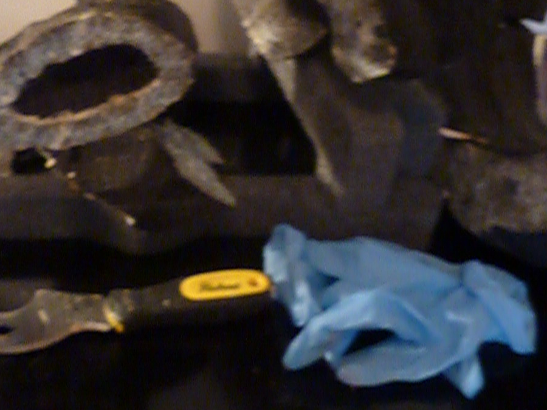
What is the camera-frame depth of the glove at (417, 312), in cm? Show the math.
Edges: (273, 293), (537, 336)
Physical span parallel to the image plane ≈ 18.0 cm
Apparent span = sqrt((537 - 273)^2 + (336 - 293)^2) = 267 px
Focal length ≈ 900 px
Depth = focal length * physical span / apparent span = 900 * 18.0 / 267 = 60.7 cm
